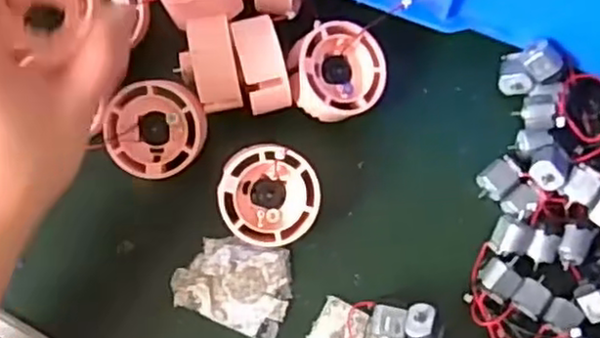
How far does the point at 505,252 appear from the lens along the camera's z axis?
0.378 meters

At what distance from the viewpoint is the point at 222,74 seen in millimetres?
385

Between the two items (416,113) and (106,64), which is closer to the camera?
(106,64)

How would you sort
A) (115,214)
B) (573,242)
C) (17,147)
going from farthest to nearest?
(115,214) > (573,242) > (17,147)

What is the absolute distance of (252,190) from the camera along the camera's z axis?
0.382m

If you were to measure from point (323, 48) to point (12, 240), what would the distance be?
199mm

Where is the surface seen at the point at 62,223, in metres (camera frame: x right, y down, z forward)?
(-0.141, 0.032, 0.410)

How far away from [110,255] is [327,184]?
140 mm

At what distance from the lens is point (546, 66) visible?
0.393 meters

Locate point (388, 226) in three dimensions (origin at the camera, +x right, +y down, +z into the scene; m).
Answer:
(0.052, 0.033, 0.402)

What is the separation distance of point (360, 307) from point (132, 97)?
0.174 meters

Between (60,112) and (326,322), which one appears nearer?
(60,112)

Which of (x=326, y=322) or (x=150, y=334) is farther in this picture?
(x=150, y=334)

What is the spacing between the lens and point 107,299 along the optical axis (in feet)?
1.405

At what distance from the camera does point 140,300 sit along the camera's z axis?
0.437 meters

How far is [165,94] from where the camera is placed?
392 millimetres

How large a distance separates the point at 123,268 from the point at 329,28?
193mm

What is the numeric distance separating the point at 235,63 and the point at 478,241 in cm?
17.2

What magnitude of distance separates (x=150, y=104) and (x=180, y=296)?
11.1cm

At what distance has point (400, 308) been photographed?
1.208 ft

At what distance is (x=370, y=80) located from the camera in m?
0.409

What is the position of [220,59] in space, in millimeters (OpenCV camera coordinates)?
(-44, -61, 382)

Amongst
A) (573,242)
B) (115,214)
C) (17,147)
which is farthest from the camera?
(115,214)
